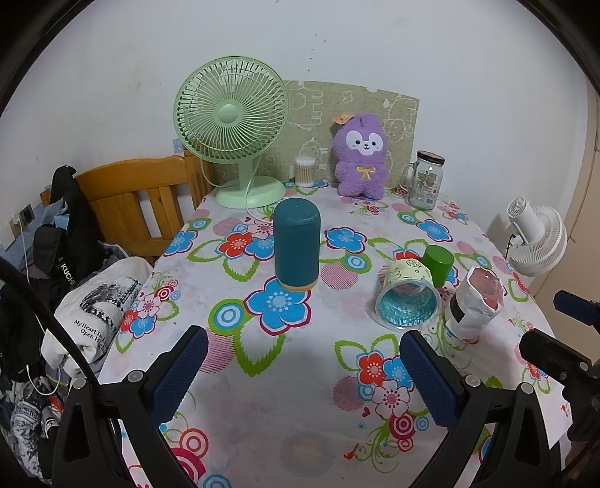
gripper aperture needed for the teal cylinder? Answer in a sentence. The breadth of the teal cylinder is about 0.052 m.
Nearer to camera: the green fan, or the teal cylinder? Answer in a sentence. Of the two, the green fan and the teal cylinder, the one nearest the camera is the teal cylinder.
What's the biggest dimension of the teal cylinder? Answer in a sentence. End to end, the teal cylinder spans about 0.116 m.
